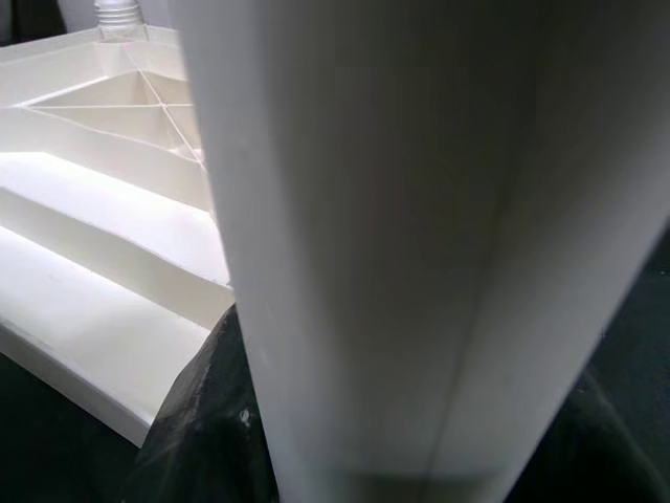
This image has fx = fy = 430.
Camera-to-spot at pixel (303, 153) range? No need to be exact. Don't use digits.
Forty-eight millimetres.
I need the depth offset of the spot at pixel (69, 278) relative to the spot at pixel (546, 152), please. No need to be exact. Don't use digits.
One hundred forty-six millimetres.
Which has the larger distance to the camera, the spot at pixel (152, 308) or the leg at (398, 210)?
The spot at pixel (152, 308).
